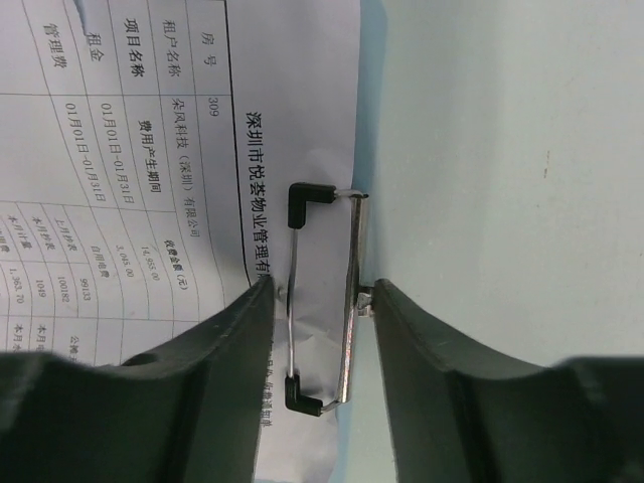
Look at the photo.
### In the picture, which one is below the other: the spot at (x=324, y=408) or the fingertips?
the spot at (x=324, y=408)

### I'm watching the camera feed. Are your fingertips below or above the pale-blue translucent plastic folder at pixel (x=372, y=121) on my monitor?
below

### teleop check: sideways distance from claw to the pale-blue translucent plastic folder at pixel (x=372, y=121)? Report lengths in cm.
right by 1.8 cm

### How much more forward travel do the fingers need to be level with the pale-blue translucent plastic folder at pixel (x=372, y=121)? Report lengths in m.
~0.035 m

